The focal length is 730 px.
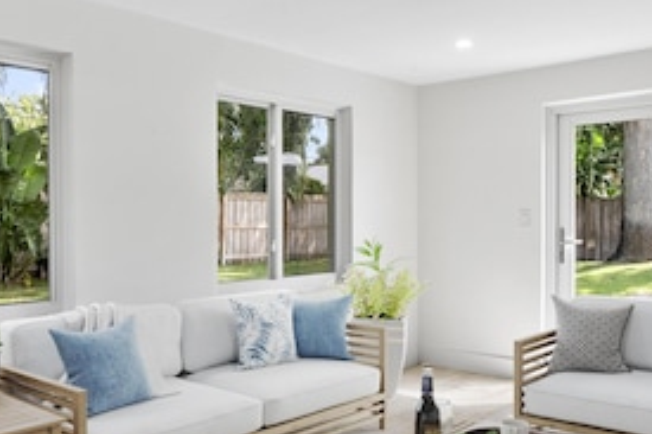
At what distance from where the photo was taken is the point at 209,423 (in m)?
3.29

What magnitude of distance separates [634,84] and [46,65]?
3975 millimetres

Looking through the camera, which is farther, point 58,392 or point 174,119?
point 174,119

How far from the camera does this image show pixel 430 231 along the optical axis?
252 inches

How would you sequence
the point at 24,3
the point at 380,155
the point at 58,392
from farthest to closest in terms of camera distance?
the point at 380,155
the point at 24,3
the point at 58,392

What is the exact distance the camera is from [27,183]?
3.74 metres

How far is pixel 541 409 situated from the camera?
3.93 metres

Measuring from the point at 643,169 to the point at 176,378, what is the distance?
372 centimetres

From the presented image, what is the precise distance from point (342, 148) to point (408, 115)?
0.89 m

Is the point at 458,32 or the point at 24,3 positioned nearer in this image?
the point at 24,3

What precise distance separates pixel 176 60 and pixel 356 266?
78.3 inches

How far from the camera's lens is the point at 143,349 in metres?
3.61

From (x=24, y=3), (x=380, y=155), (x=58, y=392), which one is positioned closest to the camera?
(x=58, y=392)

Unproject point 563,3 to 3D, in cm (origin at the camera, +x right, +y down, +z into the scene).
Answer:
(128, -117, 413)

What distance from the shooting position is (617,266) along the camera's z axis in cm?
569

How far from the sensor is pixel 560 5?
4.17 metres

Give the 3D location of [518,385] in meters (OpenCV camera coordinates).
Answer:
(1.03, 0.92, 4.09)

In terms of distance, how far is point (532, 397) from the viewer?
396 cm

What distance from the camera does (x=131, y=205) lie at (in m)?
4.06

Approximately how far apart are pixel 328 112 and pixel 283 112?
0.52 meters

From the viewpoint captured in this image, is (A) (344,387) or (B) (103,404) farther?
(A) (344,387)

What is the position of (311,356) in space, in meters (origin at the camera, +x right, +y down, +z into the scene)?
(-0.10, 0.85, 4.43)

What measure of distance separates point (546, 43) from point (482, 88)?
1.09 meters
